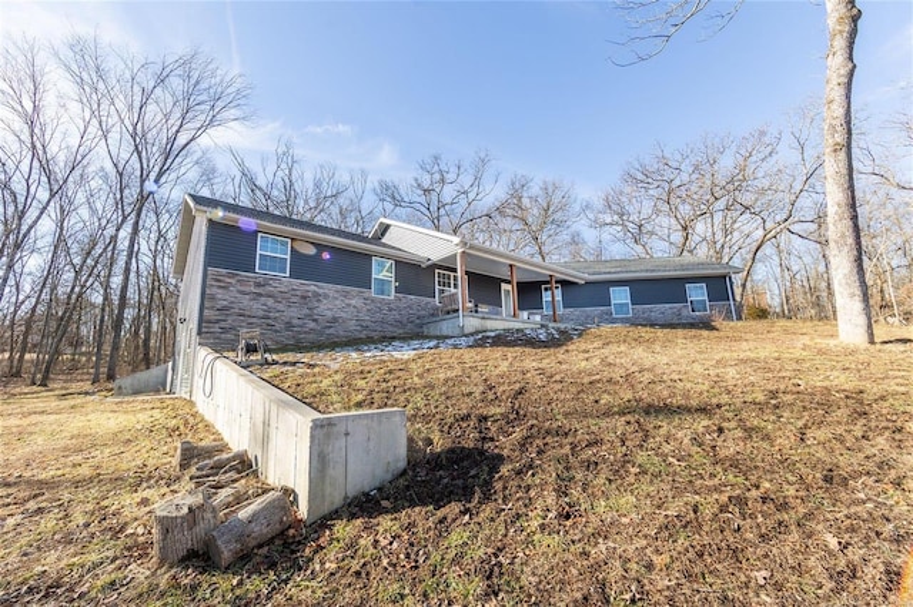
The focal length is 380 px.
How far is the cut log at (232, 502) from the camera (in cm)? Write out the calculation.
Opposite edges: (216, 516), (248, 488)
True span ≈ 35.0 cm
Apparent span = sqrt((248 - 216)^2 + (516 - 488)^2) = 43 px
Depth = focal length * true span / apparent span = 380 * 35.0 / 43 = 309.3 cm
